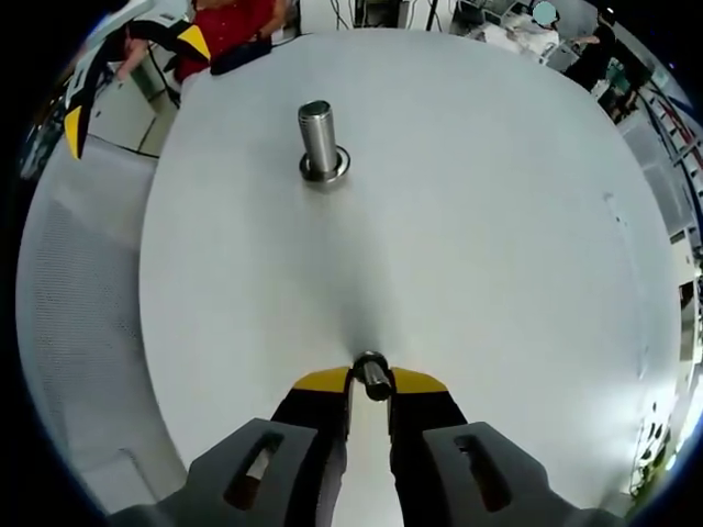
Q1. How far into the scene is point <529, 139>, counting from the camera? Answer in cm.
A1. 19.0

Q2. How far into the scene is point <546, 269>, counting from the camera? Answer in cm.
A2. 14.9

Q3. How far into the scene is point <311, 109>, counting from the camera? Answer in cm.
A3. 10.2

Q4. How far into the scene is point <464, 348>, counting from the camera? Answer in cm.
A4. 13.5

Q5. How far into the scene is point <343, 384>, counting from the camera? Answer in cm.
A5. 8.5

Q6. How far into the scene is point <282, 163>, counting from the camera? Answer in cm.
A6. 17.1

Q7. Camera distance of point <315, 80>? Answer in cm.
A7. 20.6

